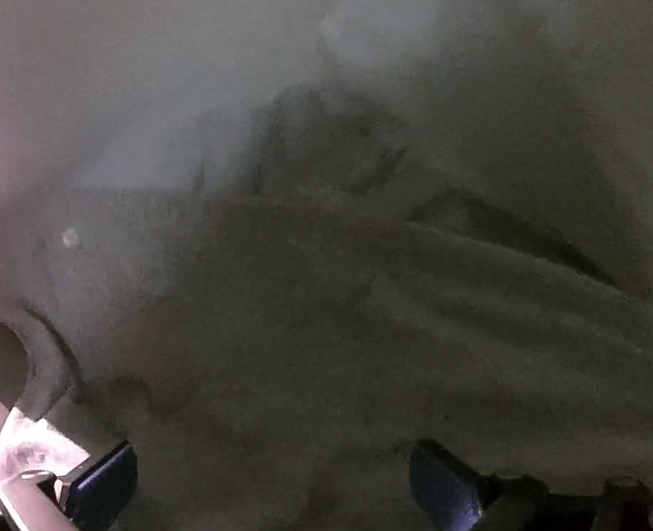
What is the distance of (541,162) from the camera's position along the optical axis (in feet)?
1.49

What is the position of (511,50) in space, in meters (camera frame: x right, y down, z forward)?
(0.161, -0.187, 0.416)

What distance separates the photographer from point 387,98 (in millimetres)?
509

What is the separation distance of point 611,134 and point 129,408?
1.325 ft

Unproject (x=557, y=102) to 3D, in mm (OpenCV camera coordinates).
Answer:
(196, -141, 410)

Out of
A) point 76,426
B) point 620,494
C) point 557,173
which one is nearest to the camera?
point 620,494

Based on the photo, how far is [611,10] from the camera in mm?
338

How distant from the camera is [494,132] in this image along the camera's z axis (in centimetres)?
47.5

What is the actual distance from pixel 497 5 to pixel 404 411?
0.35m

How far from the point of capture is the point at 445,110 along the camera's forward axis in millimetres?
496

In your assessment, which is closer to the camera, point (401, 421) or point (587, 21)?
point (401, 421)

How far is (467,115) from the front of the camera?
48.3cm

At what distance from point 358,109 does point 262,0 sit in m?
0.16

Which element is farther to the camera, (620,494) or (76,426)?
(76,426)

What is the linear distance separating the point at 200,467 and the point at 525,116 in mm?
391

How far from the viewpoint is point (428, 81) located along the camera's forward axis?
1.605ft

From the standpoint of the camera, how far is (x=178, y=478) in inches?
8.61

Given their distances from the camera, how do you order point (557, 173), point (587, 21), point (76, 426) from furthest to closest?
point (557, 173)
point (587, 21)
point (76, 426)

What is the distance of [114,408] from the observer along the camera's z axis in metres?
0.24

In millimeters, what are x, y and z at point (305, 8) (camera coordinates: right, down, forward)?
(-15, -234, 447)

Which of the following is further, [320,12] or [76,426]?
[320,12]

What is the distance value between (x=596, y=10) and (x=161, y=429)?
419 mm
